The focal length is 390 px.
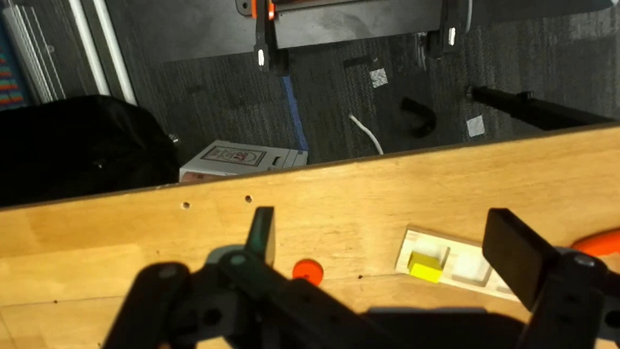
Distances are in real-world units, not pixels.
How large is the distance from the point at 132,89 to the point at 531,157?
130.3 centimetres

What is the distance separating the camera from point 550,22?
45.05 inches

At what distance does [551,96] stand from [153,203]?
1209mm

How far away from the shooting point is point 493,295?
0.462 m

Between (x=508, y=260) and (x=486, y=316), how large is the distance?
0.056 m

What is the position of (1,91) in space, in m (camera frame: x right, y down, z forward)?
(-0.970, -0.262, 1.229)

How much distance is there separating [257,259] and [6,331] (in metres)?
0.677

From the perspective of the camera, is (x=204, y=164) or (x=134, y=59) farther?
(x=134, y=59)

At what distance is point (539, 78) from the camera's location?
1.194 m

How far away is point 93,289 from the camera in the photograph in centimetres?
54.2

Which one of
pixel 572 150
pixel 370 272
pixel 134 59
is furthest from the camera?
pixel 134 59

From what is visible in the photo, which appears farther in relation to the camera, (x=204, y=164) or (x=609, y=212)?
(x=204, y=164)

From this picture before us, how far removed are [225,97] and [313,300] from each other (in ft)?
4.269

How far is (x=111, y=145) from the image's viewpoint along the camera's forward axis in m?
1.296

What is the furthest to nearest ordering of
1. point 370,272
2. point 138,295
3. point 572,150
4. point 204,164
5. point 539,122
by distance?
point 204,164
point 539,122
point 370,272
point 572,150
point 138,295

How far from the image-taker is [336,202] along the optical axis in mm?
454

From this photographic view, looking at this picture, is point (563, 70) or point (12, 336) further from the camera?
point (563, 70)

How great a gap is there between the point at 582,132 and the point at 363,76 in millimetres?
904

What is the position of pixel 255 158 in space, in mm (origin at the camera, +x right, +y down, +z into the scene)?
(-167, -50, 1205)

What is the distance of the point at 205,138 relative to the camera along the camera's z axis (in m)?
1.385

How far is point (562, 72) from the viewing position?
1183mm

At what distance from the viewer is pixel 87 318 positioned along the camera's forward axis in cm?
56.0

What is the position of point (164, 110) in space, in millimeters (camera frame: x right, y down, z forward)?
(-507, -224, 1371)
